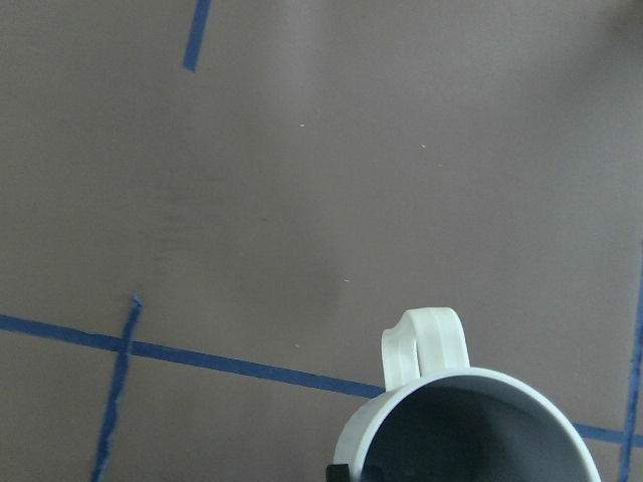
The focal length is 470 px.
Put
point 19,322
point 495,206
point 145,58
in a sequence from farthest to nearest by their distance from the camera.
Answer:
point 495,206 > point 145,58 > point 19,322

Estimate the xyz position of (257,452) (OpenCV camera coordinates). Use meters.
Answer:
(-0.047, 0.152, 0.340)

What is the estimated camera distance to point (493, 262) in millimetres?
374

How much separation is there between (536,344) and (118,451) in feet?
1.06

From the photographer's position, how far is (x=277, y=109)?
0.36 metres

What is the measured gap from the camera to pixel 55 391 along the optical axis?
1.061 ft

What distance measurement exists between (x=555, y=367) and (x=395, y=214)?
0.588 ft

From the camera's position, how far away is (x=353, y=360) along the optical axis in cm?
35.3

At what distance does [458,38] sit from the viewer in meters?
0.38

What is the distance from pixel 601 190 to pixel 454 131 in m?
0.14

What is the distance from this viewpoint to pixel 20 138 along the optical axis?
0.33 m

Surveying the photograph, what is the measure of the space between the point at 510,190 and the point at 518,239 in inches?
1.59

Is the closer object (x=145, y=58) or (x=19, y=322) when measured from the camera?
(x=19, y=322)

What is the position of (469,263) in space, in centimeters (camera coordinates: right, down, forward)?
(11.7, 1.6, 37.1)

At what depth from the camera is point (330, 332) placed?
35.2 cm

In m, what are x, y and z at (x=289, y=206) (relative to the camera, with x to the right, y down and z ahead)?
(-0.024, -0.028, 0.354)

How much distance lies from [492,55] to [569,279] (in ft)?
0.64

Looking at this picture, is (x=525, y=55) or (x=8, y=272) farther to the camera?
(x=525, y=55)

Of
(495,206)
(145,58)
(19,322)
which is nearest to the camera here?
(19,322)

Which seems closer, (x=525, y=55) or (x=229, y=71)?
(x=229, y=71)

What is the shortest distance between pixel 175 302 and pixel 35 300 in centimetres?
9.4

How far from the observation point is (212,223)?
13.57 inches

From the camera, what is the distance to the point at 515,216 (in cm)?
37.9
